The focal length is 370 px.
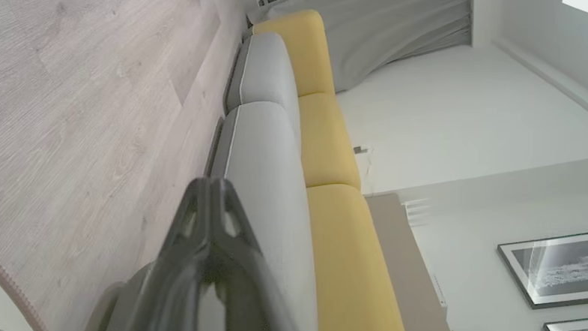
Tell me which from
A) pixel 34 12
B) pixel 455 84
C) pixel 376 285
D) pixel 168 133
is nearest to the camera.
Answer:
pixel 34 12

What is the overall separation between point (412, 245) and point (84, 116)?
1882 millimetres

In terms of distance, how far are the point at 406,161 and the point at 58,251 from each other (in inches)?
97.04

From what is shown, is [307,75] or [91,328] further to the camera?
[307,75]

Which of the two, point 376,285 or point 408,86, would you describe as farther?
point 408,86

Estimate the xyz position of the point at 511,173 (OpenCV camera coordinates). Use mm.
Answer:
(1328, 45, 2548)

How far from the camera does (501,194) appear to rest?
2641 millimetres

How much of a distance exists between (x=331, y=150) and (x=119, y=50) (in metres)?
1.643

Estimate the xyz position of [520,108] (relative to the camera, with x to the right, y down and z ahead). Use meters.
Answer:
(1.676, -0.436, 3.061)

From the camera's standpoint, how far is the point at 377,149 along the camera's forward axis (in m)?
2.925

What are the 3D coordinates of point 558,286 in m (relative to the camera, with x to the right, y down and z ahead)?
(1.384, 0.637, 2.218)

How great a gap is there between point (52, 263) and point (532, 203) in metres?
2.869

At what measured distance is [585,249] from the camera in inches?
93.39

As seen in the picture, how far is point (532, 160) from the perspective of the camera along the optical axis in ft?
8.528

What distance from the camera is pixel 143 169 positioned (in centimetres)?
99.3

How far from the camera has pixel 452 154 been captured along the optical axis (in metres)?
2.740

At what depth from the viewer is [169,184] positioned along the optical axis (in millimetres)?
1156

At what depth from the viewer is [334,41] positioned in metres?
3.655

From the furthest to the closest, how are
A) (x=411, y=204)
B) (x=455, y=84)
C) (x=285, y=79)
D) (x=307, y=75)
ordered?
(x=455, y=84) → (x=307, y=75) → (x=411, y=204) → (x=285, y=79)

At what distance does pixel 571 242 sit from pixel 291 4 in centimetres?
276.2

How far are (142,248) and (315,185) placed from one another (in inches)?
56.41

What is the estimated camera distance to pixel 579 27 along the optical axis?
312.7 cm

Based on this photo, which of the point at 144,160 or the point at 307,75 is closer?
the point at 144,160
